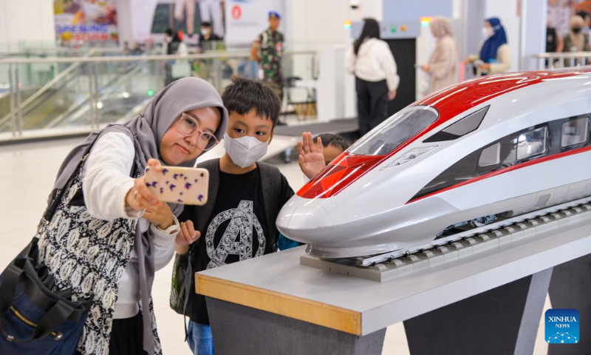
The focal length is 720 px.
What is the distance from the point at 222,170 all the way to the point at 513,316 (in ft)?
3.20

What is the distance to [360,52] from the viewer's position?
341 inches

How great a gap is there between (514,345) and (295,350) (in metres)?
0.84

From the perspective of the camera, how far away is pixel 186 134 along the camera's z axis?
1.73 meters

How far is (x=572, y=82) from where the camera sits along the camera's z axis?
7.76 ft

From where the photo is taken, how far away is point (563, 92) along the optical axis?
231cm

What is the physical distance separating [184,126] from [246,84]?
453mm

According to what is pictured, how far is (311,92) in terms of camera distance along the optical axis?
12555 mm

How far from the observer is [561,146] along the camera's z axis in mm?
2291

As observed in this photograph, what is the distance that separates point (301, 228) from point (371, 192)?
209 mm

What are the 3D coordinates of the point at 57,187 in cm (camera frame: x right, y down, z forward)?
(-57, 2, 171)

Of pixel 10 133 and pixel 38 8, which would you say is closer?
pixel 10 133

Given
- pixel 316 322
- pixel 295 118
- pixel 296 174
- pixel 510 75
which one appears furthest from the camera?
pixel 295 118

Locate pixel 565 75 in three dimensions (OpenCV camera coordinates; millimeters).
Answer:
(905, -343, 2406)

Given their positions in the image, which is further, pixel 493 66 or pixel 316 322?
pixel 493 66

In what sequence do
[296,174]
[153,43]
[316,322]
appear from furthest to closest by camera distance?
[153,43] > [296,174] > [316,322]

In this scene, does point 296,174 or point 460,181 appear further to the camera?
point 296,174

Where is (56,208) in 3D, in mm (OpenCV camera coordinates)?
(-567, 75, 1704)

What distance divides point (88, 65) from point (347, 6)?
790 cm

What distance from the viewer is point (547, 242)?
2.07 meters

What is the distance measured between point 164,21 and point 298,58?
233 inches

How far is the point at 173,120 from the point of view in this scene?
67.1 inches

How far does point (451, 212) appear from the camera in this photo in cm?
195
